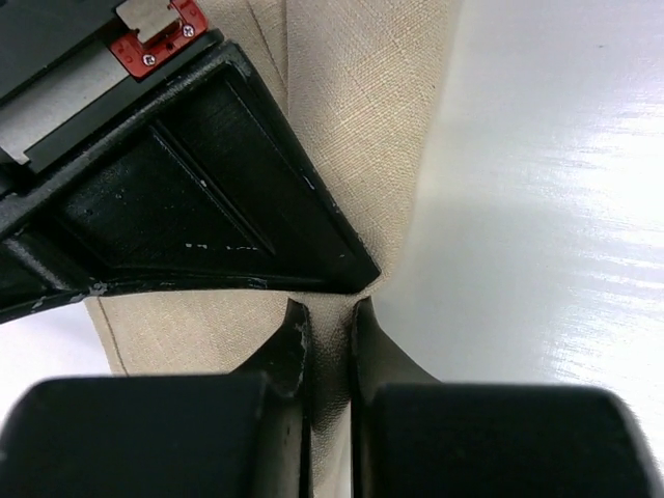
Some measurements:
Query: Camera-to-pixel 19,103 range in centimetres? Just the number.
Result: 7.7
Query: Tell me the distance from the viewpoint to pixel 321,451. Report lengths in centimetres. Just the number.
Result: 12.8
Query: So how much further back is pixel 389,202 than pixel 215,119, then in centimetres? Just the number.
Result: 5.4
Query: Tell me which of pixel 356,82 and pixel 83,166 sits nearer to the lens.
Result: pixel 83,166
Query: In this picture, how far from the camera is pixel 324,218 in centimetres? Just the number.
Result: 11.5
